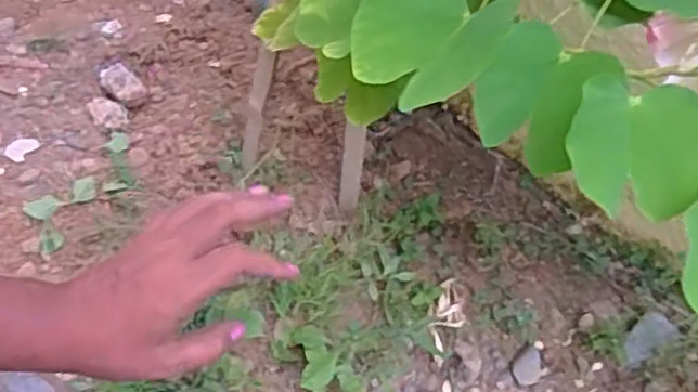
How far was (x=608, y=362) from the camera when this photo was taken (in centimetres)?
56.9

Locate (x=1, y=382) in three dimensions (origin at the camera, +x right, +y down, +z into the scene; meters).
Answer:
(-0.250, 0.135, 0.506)

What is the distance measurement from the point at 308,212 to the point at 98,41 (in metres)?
0.258

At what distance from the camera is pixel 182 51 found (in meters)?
0.647

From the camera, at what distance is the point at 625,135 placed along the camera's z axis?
1.099 ft

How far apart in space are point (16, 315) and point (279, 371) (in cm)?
23.6

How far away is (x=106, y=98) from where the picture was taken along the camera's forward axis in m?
0.621

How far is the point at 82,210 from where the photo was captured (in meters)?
0.575

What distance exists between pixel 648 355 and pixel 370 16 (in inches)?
14.62

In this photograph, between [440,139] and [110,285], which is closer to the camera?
[110,285]

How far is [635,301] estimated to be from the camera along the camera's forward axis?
592mm

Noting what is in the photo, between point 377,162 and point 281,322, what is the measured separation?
154 mm

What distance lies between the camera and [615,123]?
1.087ft

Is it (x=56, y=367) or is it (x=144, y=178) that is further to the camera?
(x=144, y=178)

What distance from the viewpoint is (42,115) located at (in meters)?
0.613

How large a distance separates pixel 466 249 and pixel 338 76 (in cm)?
23.4

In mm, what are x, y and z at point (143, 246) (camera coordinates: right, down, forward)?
(-111, 27, 384)

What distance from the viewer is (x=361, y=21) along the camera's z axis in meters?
0.361

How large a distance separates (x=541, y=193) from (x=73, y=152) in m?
0.400

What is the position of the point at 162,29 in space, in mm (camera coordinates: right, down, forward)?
(-173, -154, 656)

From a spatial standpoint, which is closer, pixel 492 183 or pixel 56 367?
pixel 56 367
